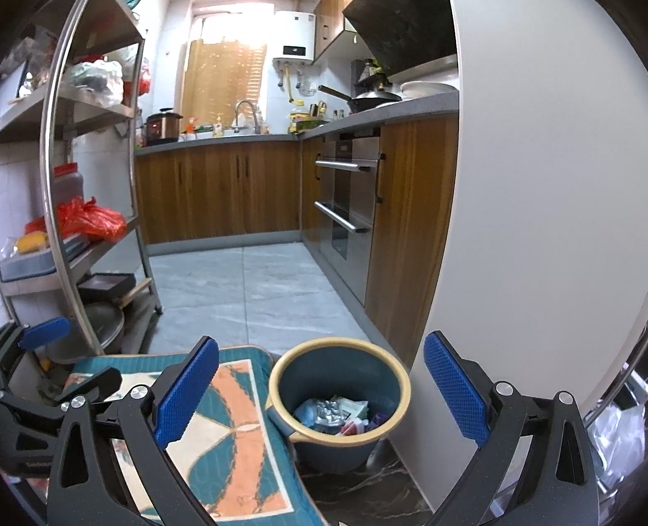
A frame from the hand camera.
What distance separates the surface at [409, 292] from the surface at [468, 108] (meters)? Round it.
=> 0.48 m.
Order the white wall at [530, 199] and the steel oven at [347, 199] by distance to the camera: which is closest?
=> The white wall.
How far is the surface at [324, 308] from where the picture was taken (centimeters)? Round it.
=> 113 cm.
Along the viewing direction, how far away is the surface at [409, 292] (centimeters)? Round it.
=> 65 cm.
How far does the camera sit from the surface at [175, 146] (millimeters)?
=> 1351 mm.
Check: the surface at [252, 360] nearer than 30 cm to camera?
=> No.
